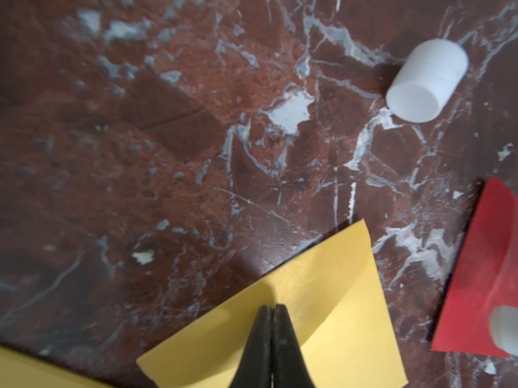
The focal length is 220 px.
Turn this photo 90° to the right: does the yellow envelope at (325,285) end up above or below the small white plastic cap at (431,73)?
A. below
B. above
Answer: B.
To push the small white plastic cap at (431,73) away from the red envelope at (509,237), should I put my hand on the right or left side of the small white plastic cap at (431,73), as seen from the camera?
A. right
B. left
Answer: A.
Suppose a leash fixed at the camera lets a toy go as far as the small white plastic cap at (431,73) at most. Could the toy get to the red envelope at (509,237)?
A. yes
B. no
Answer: B.
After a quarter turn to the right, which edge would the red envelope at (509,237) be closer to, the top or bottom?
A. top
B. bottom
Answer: B.
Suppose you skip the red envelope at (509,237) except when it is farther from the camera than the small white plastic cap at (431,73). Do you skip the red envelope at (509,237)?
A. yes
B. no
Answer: B.
